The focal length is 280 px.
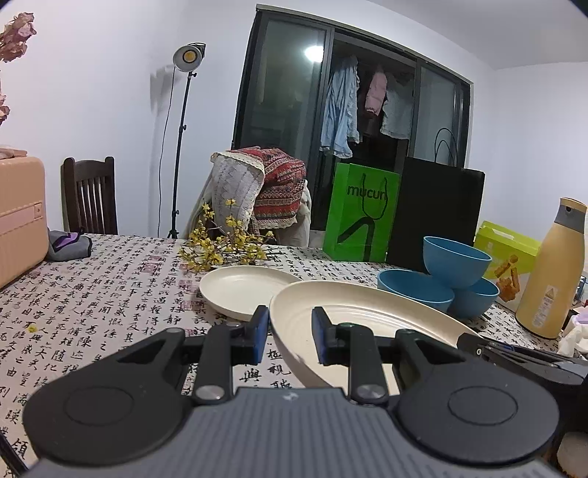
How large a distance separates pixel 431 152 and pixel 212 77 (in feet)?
7.080

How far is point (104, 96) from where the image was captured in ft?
2.807

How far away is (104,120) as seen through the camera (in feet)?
3.036

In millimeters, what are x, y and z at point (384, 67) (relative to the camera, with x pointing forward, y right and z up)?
(2477, 1041, 1976)

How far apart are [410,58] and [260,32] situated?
4.939 ft

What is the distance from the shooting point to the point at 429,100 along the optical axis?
7.396 ft

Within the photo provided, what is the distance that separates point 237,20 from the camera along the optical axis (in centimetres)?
158.6

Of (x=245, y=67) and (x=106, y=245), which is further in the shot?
(x=245, y=67)

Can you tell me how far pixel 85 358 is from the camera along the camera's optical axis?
0.807 ft

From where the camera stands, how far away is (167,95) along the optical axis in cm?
157.8

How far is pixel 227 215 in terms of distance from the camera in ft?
3.732

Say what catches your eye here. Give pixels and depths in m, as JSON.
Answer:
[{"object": "patterned tablecloth", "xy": [110, 294], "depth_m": 0.399}, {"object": "large cream plate", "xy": [371, 316], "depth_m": 0.228}, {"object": "smaller cream plate", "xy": [246, 290], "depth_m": 0.507}]

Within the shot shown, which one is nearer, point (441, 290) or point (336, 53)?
point (441, 290)

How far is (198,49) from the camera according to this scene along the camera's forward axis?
1335 mm

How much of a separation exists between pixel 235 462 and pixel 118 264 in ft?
2.007

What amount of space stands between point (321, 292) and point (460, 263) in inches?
13.02

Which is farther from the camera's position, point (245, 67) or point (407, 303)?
point (245, 67)

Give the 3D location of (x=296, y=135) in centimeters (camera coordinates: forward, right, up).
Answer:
(212.0, 3.5, 89.4)
